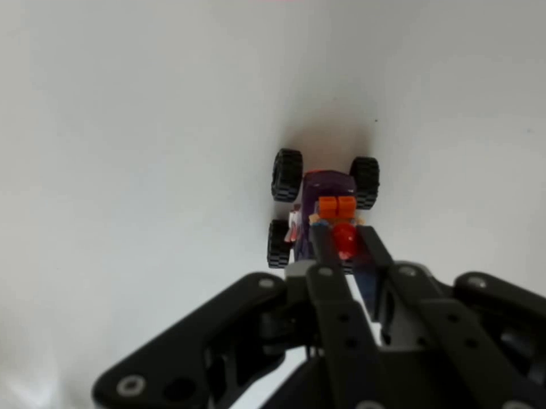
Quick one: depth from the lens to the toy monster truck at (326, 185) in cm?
19.0
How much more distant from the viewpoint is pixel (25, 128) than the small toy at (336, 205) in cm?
3.8
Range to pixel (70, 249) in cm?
25.3
